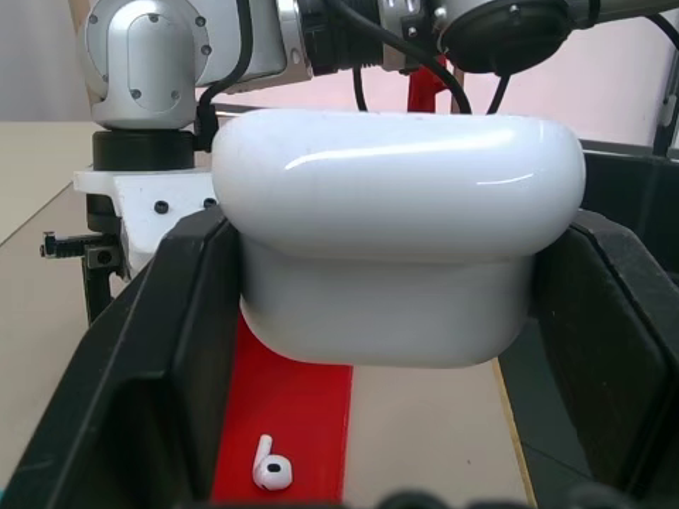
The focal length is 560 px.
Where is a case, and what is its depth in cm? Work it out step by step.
Position in the image: (399, 217)
Opposite edges: (240, 235), (550, 243)
Span in pixels = √((550 - 240)² + (243 - 235)²) = 310 px
Physical span ≈ 4.5 cm
Depth = focal length · physical span / span in pixels = 560 · 4.5 / 310 = 8.1 cm
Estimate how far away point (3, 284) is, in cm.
39.5
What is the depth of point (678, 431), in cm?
6.2
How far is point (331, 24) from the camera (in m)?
0.30
